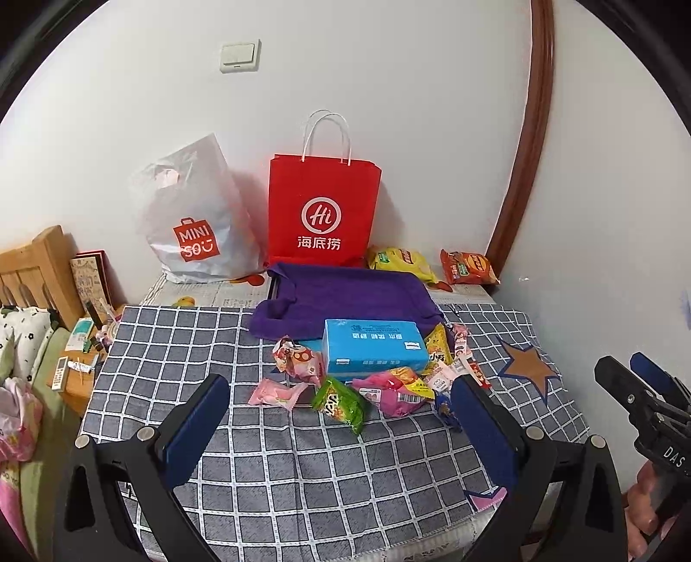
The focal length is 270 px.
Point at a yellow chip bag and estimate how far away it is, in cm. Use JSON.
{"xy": [437, 346], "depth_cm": 41.7}
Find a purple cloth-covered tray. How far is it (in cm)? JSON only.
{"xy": [313, 293], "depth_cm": 56.6}
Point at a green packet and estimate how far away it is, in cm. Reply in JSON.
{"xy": [337, 400], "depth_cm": 31.7}
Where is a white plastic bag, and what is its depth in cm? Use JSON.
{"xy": [193, 217], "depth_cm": 45.0}
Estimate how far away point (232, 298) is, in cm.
52.3
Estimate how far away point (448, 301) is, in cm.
61.9
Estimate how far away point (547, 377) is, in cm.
41.1
